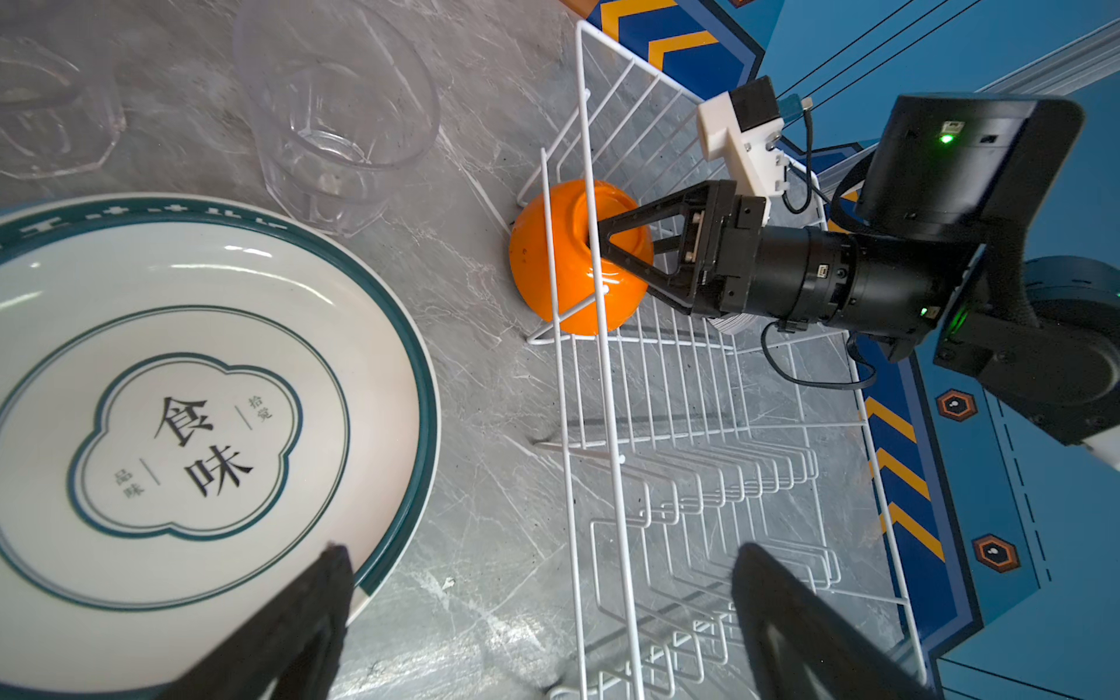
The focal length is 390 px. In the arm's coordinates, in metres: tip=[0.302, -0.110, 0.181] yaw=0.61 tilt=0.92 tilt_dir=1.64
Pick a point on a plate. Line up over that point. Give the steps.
Plate: pixel (219, 409)
Spot straight below the gripper: (397, 517)
Error right in the image ≈ -0.079 m
Error up in the image ≈ 0.047 m
Image right, in the arm's axes = (cos(yaw), sin(yaw)) = (cos(0.61), sin(0.61)) = (0.820, 0.573)
Image up, in the arm's axes = (-sin(yaw), cos(yaw)) = (-0.573, 0.820)
Move = error right × image right + error up × image up = -0.079 × (0.820, 0.573) + 0.047 × (-0.573, 0.820) = (-0.092, -0.007) m
New position = tip + move = (0.302, -0.110) + (-0.092, -0.007) = (0.210, -0.117) m
Length of the move = √((-0.092)² + (-0.007)²) = 0.092 m
Lined up before moving (within 0.02 m)? 0.092 ≥ 0.02, so no
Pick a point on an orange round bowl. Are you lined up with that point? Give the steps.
Orange round bowl: pixel (569, 195)
Spot straight below the gripper: (397, 517)
Error right in the image ≈ 0.085 m
Error up in the image ≈ 0.187 m
Image right, in the arm's axes = (cos(yaw), sin(yaw)) = (cos(0.61), sin(0.61)) = (0.820, 0.573)
Image up, in the arm's axes = (-sin(yaw), cos(yaw)) = (-0.573, 0.820)
Move = error right × image right + error up × image up = 0.085 × (0.820, 0.573) + 0.187 × (-0.573, 0.820) = (-0.037, 0.202) m
New position = tip + move = (0.302, -0.110) + (-0.037, 0.202) = (0.265, 0.092) m
Length of the move = √((-0.037)² + 0.202²) = 0.205 m
Lined up (within 0.02 m)? 0.205 ≥ 0.02, so no
